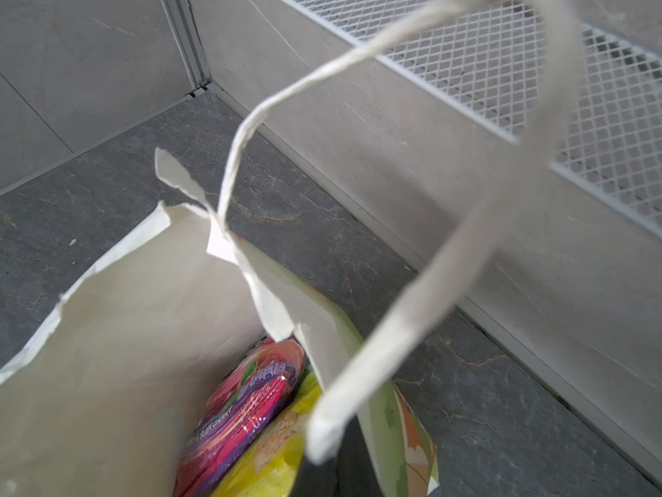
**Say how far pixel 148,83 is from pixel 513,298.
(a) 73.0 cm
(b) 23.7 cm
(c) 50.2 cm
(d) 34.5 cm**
(a)

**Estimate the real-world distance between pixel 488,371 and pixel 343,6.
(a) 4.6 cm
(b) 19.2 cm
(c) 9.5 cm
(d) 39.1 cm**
(d)

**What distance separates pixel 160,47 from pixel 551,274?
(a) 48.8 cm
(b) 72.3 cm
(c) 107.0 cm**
(b)

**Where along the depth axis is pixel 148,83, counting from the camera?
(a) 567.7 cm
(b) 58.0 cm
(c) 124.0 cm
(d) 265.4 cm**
(b)

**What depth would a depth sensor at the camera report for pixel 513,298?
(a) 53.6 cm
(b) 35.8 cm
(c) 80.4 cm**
(b)

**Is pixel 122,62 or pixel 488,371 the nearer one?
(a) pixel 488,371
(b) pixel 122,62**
(a)

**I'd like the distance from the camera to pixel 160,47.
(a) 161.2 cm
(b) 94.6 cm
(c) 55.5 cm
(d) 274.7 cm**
(c)

